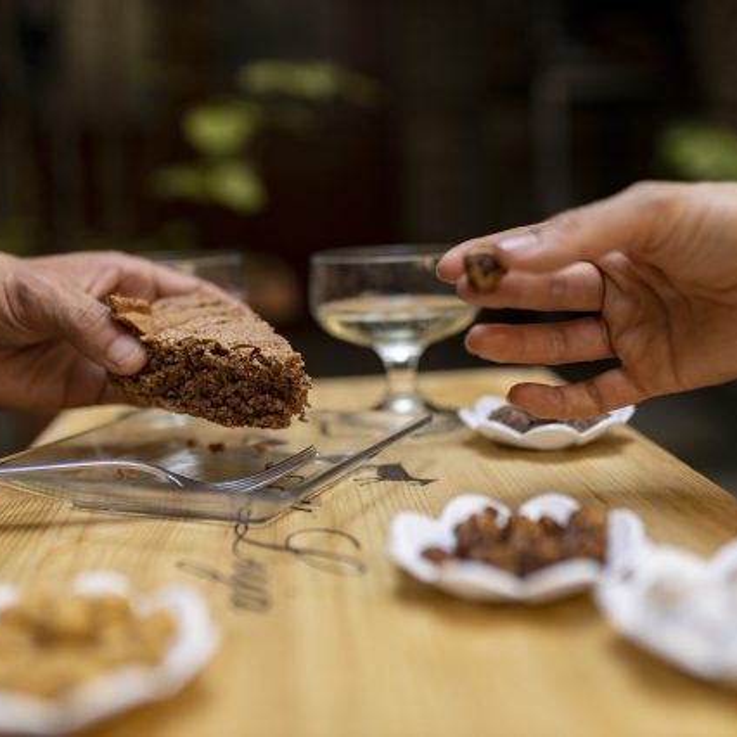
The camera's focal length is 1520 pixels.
Based on this photo, what's the distance between the fork at (90, 464) and the plate of baked nut cluster at (44, 656), in metres? Roughly is fine. Tell me briefly.
0.18 m
How far does the camera sit from the wine glass at (390, 315), in metres? Roughly is fine. Tell me briefly.
It's roughly 0.82 m from the lens.
From the camera's viewpoint, is the plate of crumbled cookie at (514, 547) closer in than the fork at (90, 464)? (Y/N)
Y
How much distance separates the camera from the white scalloped plate at (493, 578), in metres? Roughly is fine. Tell me briefly.
Around 0.52 m.
From the camera's point of view, which is nearer: the point at (473, 618) or the point at (156, 343)? Tell me briefly.
Pretty sure it's the point at (473, 618).
The point at (146, 500) or the plate of baked nut cluster at (44, 656), which one's closer? Tell me briefly.
The plate of baked nut cluster at (44, 656), it seems.
